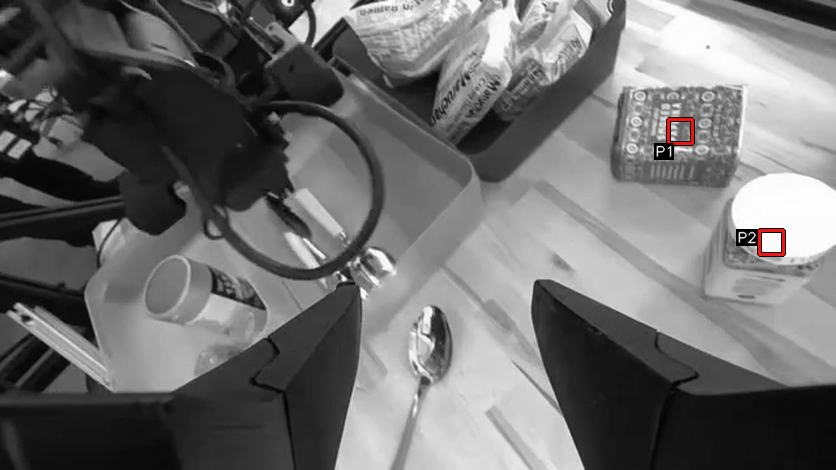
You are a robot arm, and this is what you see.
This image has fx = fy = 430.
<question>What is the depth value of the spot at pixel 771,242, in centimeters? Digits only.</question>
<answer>20.5</answer>
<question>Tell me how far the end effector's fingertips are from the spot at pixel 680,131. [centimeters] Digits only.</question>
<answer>28.3</answer>
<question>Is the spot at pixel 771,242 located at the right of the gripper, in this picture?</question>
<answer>Yep.</answer>
